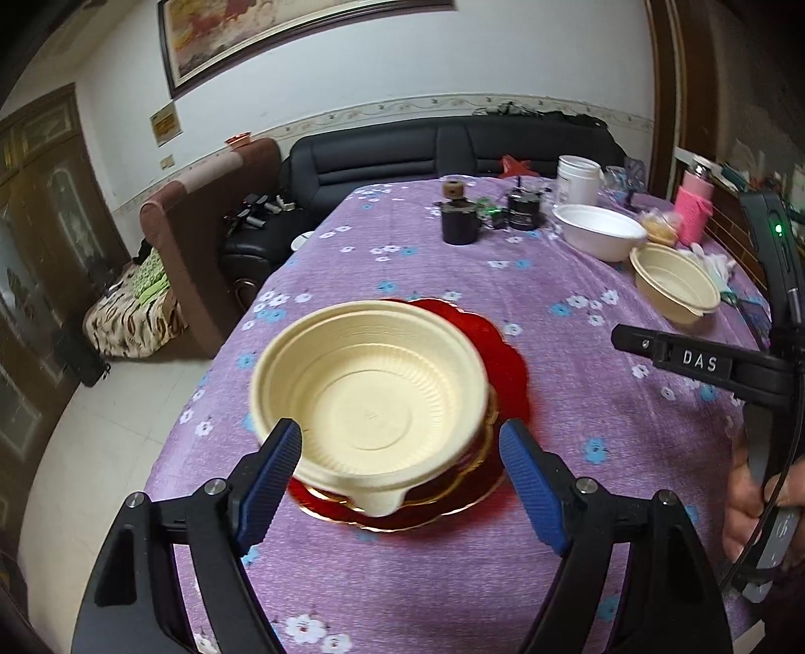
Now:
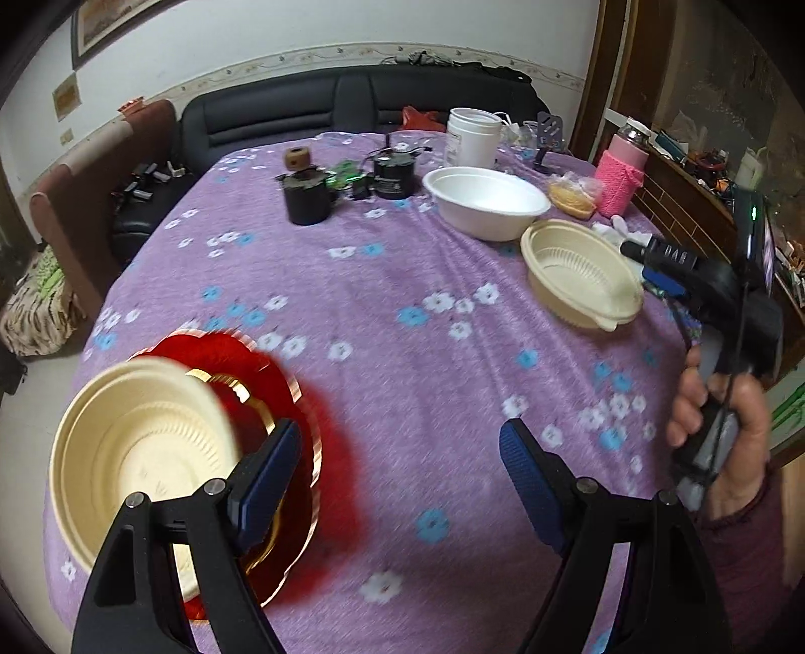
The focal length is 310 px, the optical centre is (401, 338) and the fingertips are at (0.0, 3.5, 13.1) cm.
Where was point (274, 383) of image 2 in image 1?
[484, 335]
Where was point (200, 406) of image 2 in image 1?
[443, 336]
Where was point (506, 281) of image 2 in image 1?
[623, 287]
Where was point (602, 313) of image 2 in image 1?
[692, 304]
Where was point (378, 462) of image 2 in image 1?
[552, 403]
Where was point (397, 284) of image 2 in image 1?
[545, 289]
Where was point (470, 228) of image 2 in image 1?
[592, 250]
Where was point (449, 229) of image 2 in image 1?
[575, 251]
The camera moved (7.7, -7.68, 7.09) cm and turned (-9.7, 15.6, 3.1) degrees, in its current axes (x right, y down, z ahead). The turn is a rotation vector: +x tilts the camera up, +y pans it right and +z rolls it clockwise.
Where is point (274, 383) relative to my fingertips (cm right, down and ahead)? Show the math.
In image 1: (484, 335)
Lens distortion: too large to triangulate
Depth ≈ 18.4 cm
Right of the camera ≈ -8.1 cm
Down from the camera ≈ 2.8 cm
Offset = (right, down, depth) − fingertips = (-8.1, 2.8, 18.4) − (0.0, 3.5, 13.1) = (-8.1, -0.7, 5.3) cm
Would closing now pinch that exact spot? no
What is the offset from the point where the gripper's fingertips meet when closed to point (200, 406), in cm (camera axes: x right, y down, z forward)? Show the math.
In image 1: (443, 336)
Lens distortion: too large to triangulate
Depth ≈ 13.8 cm
Right of the camera ≈ -10.7 cm
Down from the camera ≈ 3.6 cm
Offset = (right, down, depth) − fingertips = (-10.7, 3.6, 13.8) − (0.0, 3.5, 13.1) = (-10.7, 0.1, 0.7) cm
Would closing now pinch that exact spot? no
